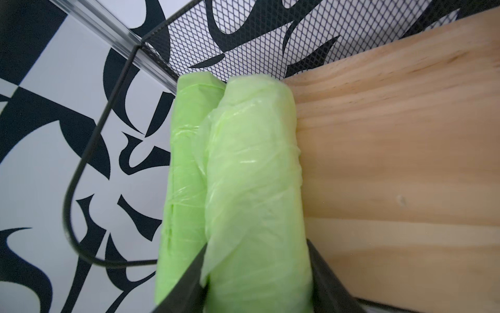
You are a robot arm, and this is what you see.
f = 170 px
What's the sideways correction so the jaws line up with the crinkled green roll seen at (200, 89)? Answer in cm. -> Left: 4cm
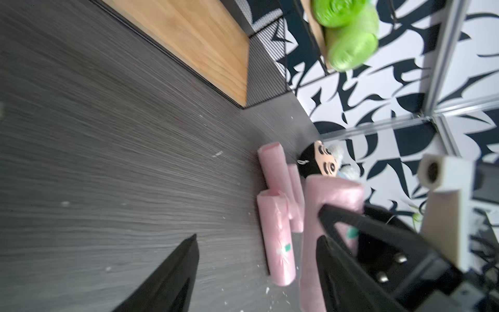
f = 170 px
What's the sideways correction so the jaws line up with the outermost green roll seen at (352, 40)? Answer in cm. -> Right: 10cm
